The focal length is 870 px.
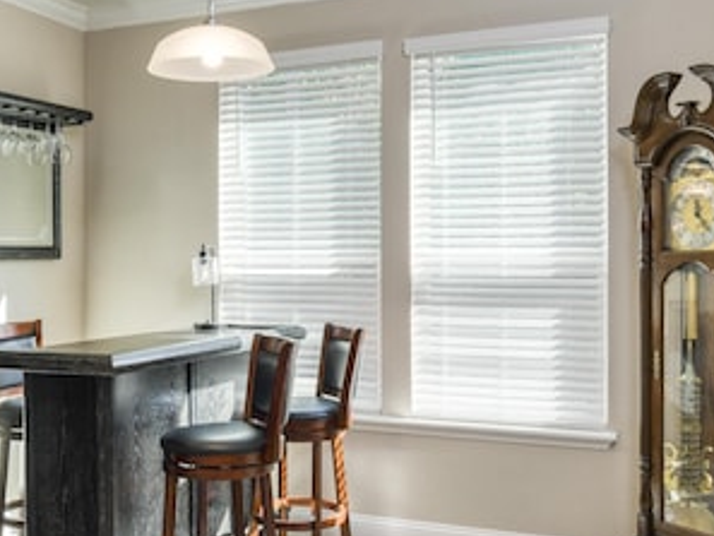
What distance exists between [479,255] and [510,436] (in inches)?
33.1

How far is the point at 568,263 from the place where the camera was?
4.00m

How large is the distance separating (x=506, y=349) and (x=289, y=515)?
135 centimetres

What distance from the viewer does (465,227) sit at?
414cm

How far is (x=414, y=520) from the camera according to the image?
4214 mm

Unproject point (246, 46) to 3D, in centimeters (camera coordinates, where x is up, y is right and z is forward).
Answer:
(73, -37, 283)

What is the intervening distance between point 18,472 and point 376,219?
2.26 meters

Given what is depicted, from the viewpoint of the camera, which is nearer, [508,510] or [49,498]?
[49,498]

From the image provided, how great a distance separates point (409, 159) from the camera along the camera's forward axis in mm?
4219

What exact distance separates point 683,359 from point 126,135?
10.2 ft

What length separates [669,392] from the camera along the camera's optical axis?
11.5 feet

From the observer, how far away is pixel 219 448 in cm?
291

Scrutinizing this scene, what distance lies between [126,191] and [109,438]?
2116mm

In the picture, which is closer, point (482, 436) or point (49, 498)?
point (49, 498)

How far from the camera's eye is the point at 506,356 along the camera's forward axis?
4091 mm

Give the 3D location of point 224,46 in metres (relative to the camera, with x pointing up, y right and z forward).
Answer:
(0.71, -0.43, 2.77)

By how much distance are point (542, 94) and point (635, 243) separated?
0.79 metres

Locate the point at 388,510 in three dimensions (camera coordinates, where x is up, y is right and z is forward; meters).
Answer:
(-1.19, 0.15, 4.26)

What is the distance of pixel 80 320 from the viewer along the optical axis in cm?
490

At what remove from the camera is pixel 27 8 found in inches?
176
